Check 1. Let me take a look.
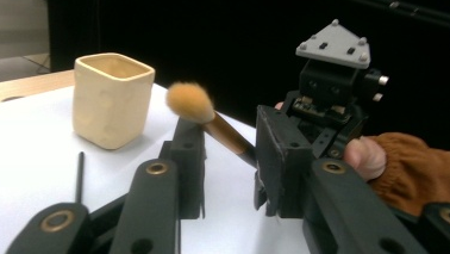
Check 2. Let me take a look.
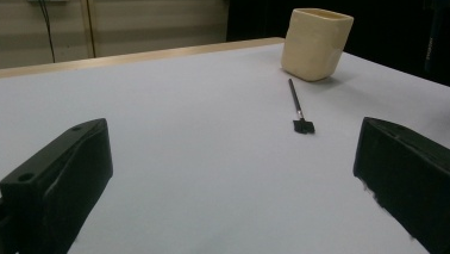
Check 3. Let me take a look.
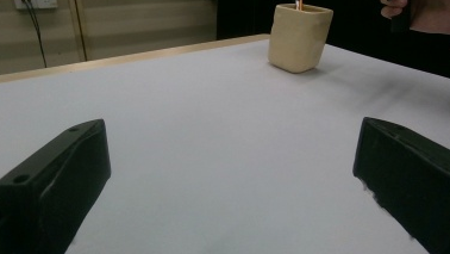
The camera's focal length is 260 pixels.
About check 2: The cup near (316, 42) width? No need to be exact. Side to side, the width of the cup near (316, 42) is about 0.10 metres.
